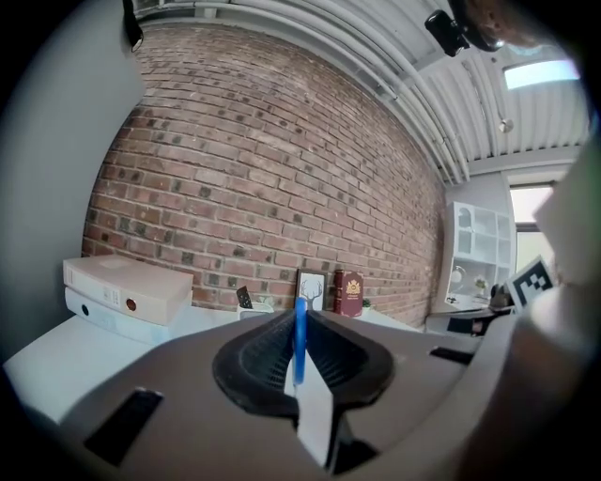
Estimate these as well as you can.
far object pixel (234, 299) vs pixel (407, 205) ... pixel (407, 205)
camera range to pixel (371, 118) ... 848 mm
pixel (314, 197) z distance from camera ... 621 mm
pixel (331, 218) camera depth ... 664 mm
sensor-to-pixel (202, 189) distance ... 431 mm
depth at pixel (320, 125) ... 638 mm
